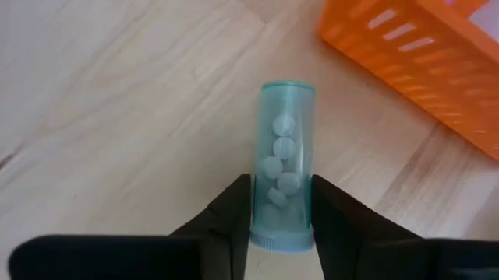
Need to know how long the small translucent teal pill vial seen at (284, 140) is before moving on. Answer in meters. My estimate is 0.07 meters.
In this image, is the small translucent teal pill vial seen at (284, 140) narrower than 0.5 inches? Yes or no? no
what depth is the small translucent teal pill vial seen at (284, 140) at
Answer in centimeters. Around 10 centimeters.
